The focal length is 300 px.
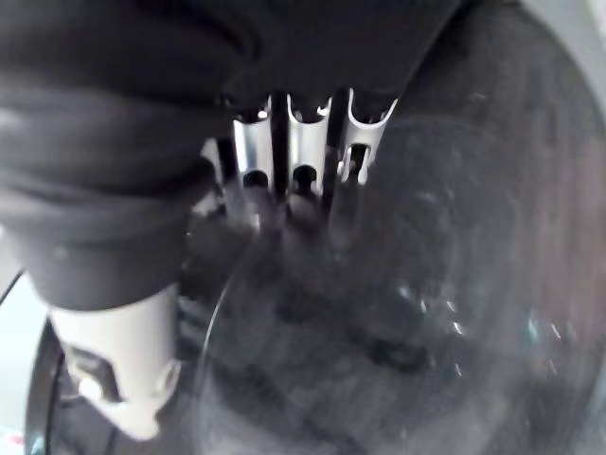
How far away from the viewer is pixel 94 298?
0.07 meters

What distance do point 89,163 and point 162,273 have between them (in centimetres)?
3.0

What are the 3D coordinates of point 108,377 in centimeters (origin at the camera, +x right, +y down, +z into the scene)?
(-5.0, 3.6, 8.0)

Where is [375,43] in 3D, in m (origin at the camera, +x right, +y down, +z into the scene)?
(0.018, -0.045, 0.067)

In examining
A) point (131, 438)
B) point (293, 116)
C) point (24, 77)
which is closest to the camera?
point (24, 77)

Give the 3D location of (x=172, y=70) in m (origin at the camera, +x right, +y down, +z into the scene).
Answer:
(-0.021, -0.029, 0.050)

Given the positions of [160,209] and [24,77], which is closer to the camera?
[24,77]

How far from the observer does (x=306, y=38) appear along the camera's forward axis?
6.1 centimetres

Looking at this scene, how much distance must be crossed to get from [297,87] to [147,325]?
0.07m

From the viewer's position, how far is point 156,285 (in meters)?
0.07

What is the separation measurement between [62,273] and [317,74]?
0.07m

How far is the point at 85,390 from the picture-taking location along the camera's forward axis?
83mm

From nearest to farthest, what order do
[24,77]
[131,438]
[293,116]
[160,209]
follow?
[24,77], [160,209], [293,116], [131,438]

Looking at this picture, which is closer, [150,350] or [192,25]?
[192,25]

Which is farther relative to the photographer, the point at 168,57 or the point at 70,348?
the point at 70,348

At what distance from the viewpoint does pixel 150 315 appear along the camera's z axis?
76 millimetres

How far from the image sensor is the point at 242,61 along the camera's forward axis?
0.189 feet

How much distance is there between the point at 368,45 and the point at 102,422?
187 mm

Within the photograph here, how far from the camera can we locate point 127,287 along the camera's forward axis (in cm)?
6.8

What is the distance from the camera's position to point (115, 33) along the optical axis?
4.1 centimetres

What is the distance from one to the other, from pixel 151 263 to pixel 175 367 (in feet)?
0.15

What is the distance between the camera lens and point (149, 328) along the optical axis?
0.08m
